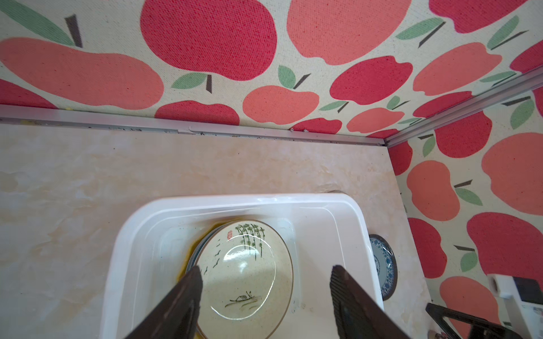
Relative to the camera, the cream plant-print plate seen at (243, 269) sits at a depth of 33.1 cm.
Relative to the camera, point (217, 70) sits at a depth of 32.2 cm.
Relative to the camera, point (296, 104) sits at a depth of 44.8 cm.
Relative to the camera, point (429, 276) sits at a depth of 64.5 cm.
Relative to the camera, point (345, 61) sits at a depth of 35.3 cm.
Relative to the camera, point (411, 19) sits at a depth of 29.4 cm.
